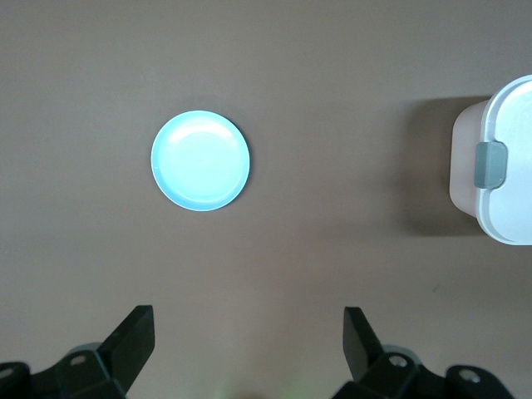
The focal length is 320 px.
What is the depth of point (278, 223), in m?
0.625
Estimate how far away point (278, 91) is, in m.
0.581
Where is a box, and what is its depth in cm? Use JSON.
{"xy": [499, 166], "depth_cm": 43.8}
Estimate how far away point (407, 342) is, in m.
0.659
